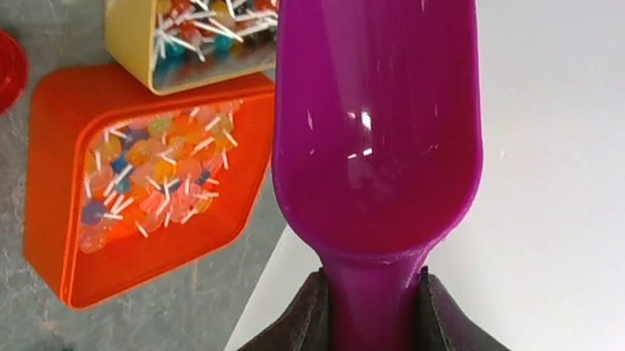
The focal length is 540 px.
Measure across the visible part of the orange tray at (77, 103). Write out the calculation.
Physical size ≈ 19.9 cm
Edges: (28, 183), (256, 194)
Size in the image = √((256 - 28)² + (194 - 183)²) = 228 px
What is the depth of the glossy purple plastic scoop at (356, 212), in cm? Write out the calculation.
Physical size ≈ 4.0 cm
Edges: (283, 212), (464, 212)
Size in the image = 464 - 283 = 181 px
Depth = focal length × physical size / size in the image = 540 × 4.0 / 181 = 11.9 cm
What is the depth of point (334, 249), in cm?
11.7
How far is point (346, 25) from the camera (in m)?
0.12
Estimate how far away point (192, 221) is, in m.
0.54
